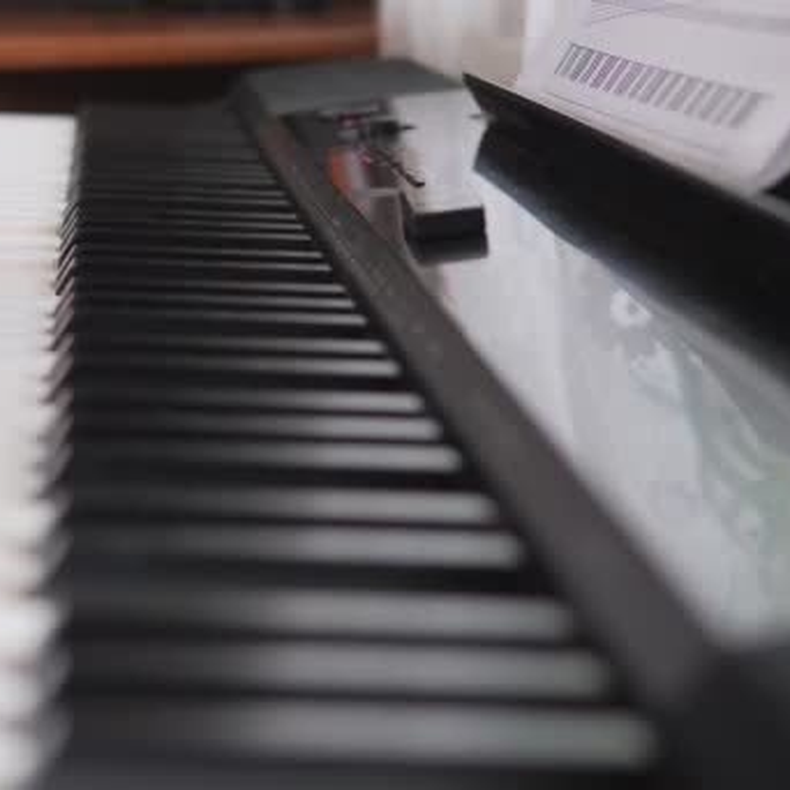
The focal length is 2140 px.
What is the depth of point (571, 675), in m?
0.343
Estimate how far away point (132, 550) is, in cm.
36.8
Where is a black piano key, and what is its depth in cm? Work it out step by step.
Position in the image: (375, 735)
Endpoints: (75, 721), (652, 744)
Span in the image = sqrt((652 - 75)^2 + (744 - 721)^2) = 577 px
Actual span ≈ 9.0 cm
Depth = focal length * actual span / span in the image = 2140 * 9.0 / 577 = 33.4 cm
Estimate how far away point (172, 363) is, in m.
0.440
